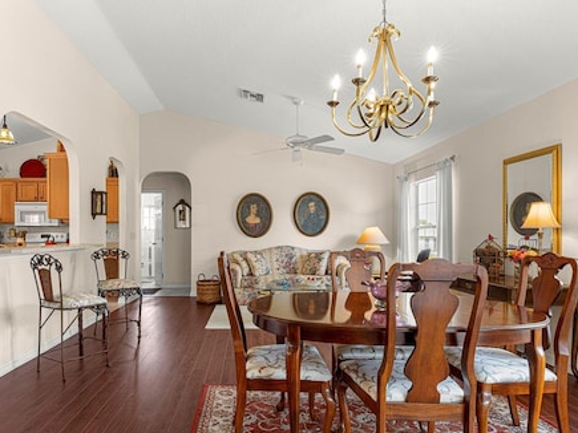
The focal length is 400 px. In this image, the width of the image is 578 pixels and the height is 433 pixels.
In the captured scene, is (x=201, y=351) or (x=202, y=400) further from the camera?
(x=201, y=351)

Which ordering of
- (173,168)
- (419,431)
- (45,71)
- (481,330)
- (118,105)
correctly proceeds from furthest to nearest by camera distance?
(173,168), (118,105), (45,71), (419,431), (481,330)

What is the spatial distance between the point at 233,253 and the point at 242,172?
1562mm

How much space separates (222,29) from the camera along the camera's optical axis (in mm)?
4044

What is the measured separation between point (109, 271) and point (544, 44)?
6409 mm

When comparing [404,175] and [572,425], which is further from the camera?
[404,175]

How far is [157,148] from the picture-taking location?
741 centimetres

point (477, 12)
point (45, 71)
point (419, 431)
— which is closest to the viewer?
point (419, 431)

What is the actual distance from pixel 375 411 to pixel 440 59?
121 inches

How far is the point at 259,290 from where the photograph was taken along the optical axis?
6478mm

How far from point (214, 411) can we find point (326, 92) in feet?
12.8

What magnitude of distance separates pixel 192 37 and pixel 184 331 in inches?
134

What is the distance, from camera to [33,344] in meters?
3.73

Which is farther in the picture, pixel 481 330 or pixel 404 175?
pixel 404 175

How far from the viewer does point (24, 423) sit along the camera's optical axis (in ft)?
7.82

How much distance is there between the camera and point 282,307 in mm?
2357

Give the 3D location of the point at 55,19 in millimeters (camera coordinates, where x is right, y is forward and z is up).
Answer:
(-2458, 4062, 2066)

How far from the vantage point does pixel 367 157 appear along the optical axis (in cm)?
780

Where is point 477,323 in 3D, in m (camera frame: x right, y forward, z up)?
(0.80, 1.82, -0.46)

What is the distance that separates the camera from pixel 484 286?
5.85 feet

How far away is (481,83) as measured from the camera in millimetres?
4082

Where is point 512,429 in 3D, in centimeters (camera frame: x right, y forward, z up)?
(136, 261, -132)

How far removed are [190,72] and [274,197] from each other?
2.98 meters
